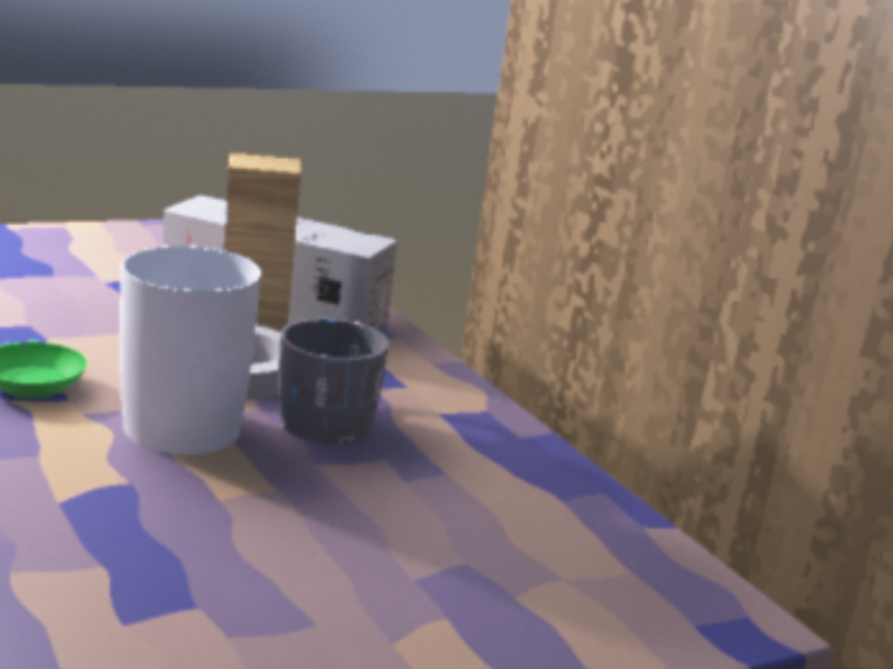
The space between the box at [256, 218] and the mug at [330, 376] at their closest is 0.106 m.
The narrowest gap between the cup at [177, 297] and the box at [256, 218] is 0.132 m.
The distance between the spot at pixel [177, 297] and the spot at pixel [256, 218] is 0.235 m.
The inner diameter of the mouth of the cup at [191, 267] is 0.097 m.
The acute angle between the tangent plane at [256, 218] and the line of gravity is 0°.
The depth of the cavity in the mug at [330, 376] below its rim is 0.069 m.
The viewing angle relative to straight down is 69°.
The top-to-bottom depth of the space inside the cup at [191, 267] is 0.123 m.
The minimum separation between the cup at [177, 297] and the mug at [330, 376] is 0.022 m.
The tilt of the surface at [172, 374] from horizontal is 88°.
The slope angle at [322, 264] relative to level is 90°.
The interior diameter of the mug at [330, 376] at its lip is 0.078 m.
